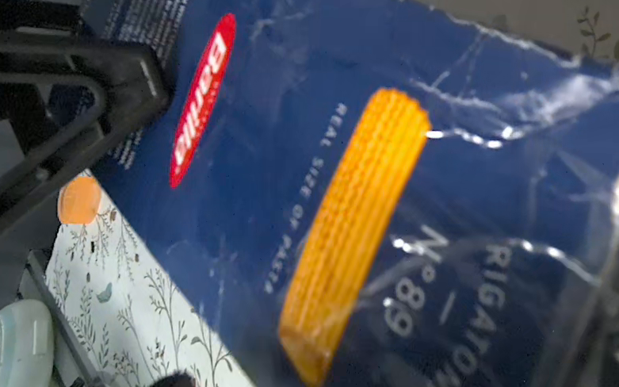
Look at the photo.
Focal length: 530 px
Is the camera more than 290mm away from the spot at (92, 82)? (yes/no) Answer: No
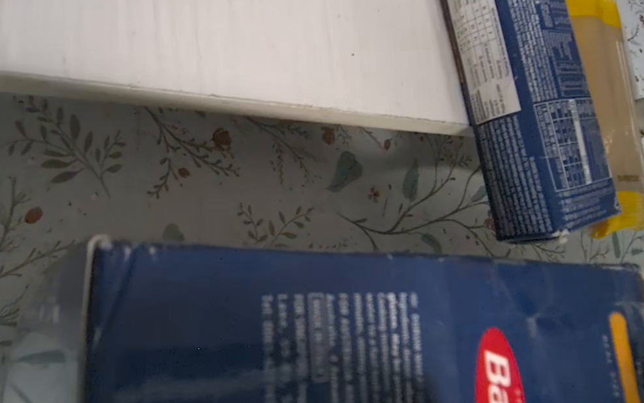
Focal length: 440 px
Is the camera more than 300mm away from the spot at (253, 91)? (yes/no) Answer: No
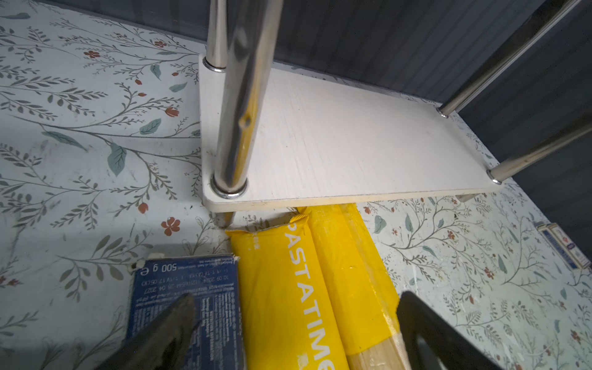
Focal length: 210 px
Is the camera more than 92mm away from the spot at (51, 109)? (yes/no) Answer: Yes
